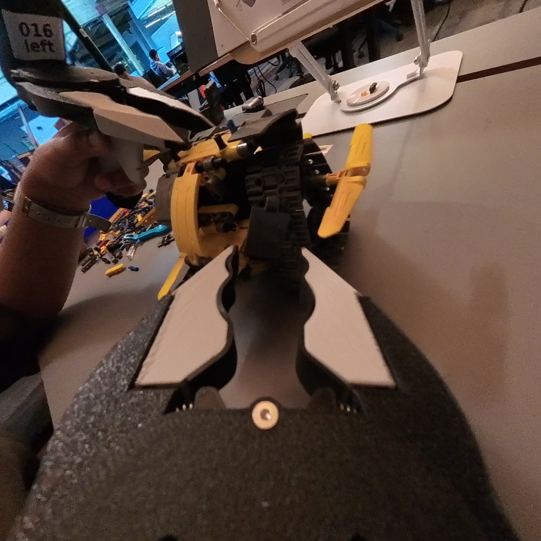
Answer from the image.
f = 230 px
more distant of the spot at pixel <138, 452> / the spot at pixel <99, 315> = The spot at pixel <99, 315>
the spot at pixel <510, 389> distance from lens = 12cm
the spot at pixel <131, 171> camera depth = 20cm
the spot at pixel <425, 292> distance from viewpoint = 16cm
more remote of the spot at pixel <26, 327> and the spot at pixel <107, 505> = The spot at pixel <26, 327>
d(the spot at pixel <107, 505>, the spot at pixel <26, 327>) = 44cm
